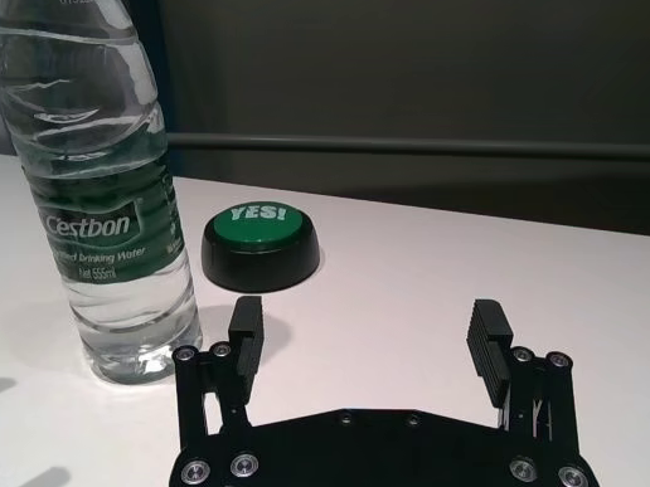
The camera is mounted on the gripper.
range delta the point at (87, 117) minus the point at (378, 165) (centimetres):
-73.5
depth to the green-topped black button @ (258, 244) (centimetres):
34.0
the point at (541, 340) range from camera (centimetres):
29.8
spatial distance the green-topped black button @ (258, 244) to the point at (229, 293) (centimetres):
4.1
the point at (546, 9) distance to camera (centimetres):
74.6
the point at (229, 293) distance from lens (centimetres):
34.7
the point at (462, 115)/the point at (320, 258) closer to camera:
point at (320, 258)
